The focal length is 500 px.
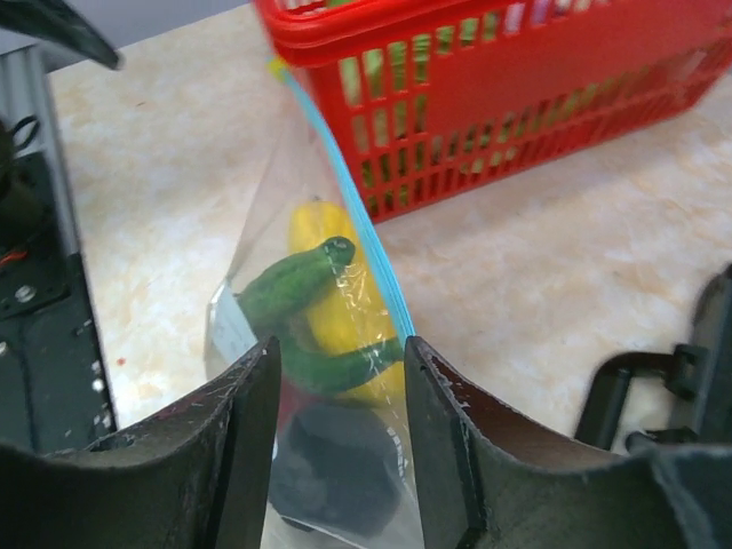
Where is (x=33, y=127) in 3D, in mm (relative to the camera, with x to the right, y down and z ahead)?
(-389, -172, 566)

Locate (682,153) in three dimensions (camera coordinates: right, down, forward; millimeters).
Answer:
(315, -120, 495)

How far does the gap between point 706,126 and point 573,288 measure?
24.9cm

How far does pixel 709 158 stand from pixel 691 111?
0.064 metres

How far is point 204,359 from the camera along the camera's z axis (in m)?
0.417

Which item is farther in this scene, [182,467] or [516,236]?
[516,236]

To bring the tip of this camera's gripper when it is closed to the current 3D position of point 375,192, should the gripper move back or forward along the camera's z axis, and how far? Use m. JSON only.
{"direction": "forward", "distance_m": 0.263}

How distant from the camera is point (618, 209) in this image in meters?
0.468

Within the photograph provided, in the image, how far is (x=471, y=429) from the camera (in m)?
0.082

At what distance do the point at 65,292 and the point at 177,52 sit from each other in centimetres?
34.7

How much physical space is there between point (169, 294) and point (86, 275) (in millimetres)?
93

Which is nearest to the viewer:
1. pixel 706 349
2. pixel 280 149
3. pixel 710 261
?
pixel 706 349

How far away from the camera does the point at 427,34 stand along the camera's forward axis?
287 millimetres

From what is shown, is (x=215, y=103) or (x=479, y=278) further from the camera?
(x=215, y=103)

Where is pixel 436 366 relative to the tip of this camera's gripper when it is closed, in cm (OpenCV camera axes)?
(2.4, 0.0, -3.0)

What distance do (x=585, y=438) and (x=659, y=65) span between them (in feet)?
1.002

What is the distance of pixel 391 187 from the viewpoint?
1.363 ft

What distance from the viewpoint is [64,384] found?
0.413m

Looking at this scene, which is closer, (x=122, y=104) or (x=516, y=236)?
(x=516, y=236)

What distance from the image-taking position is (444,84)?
326 mm

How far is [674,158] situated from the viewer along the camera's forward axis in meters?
0.493

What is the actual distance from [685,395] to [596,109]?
24.4 cm

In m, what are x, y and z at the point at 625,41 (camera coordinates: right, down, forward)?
(0.187, -0.168, 0.358)

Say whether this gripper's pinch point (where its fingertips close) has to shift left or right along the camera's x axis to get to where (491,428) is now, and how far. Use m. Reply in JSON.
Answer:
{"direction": "right", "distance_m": 0.028}

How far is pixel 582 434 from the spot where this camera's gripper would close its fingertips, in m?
0.284

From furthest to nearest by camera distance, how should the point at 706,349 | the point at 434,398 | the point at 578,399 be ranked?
the point at 578,399
the point at 706,349
the point at 434,398

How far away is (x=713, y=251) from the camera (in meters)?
0.442
